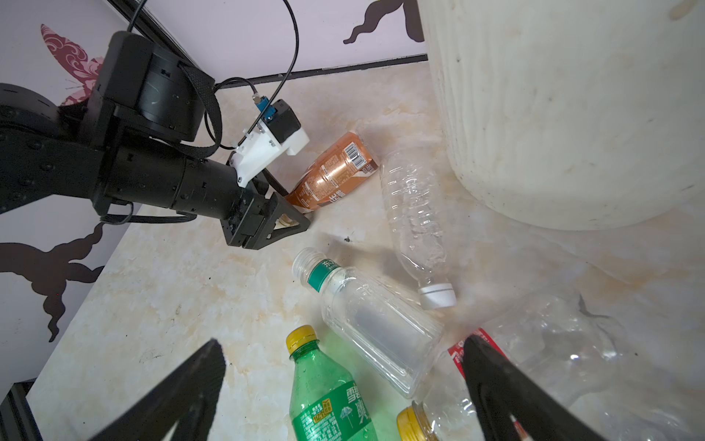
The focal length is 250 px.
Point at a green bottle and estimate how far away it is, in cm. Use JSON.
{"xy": [329, 414], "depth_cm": 19.2}
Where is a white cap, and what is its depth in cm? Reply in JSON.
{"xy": [437, 294], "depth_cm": 22.0}
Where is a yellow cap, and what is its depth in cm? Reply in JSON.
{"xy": [302, 334], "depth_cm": 24.5}
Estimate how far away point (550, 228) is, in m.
0.232
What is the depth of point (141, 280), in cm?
45.3
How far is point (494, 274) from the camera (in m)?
0.235
